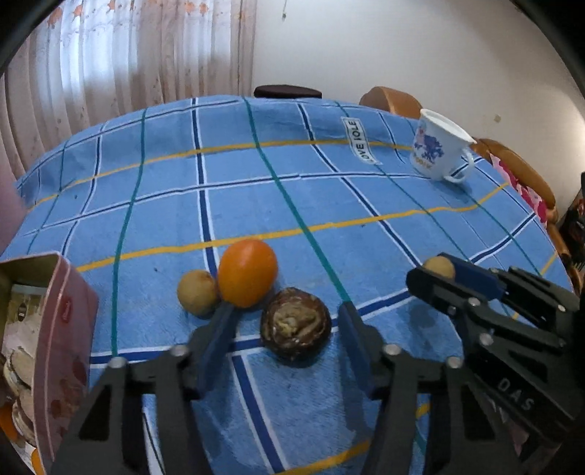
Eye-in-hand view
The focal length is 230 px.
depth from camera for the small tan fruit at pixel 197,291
The camera is 11.5 cm from the small tan fruit at pixel 197,291.
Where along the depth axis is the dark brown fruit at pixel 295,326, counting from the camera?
10.5 cm, roughly.
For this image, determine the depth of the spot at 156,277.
It's roughly 13.7 cm from the lens.
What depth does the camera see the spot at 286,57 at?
Somewhere near 165.4 cm.
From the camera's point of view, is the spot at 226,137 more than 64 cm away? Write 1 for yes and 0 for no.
0
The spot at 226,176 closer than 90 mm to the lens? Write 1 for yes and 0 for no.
0
